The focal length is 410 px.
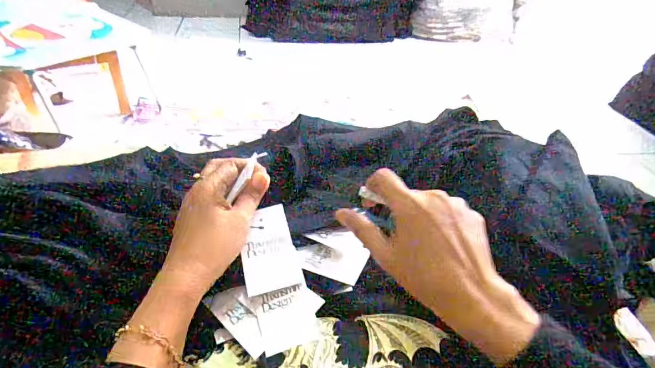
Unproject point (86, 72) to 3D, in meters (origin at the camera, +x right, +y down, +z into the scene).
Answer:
(-0.844, -0.391, 1.437)

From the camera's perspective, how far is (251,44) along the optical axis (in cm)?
194.3

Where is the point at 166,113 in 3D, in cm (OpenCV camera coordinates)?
(-50.6, -22.2, 129.0)

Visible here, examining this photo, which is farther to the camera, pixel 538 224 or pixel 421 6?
pixel 421 6

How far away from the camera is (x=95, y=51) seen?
1145mm

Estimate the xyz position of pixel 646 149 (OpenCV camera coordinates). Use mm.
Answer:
(1089, -118, 1397)

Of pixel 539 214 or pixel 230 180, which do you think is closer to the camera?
pixel 230 180

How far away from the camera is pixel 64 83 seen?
1.38 m

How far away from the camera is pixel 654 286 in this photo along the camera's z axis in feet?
2.56

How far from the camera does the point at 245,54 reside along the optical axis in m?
1.78

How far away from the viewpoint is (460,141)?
1.518 ft

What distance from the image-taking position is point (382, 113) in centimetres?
153.2

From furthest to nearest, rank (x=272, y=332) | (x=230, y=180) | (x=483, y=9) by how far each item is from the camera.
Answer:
(x=483, y=9) > (x=230, y=180) > (x=272, y=332)

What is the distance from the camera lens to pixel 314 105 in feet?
4.64

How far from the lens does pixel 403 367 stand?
33.7 centimetres

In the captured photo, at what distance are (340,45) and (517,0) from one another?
89.0 centimetres

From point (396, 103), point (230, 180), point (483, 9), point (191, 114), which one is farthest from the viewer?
point (483, 9)

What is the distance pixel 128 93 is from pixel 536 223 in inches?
47.93

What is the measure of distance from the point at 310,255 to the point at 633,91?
5.490 feet

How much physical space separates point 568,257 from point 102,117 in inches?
52.81

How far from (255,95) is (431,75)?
0.95 m

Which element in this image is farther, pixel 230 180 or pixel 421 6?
pixel 421 6

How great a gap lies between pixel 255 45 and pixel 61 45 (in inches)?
37.57
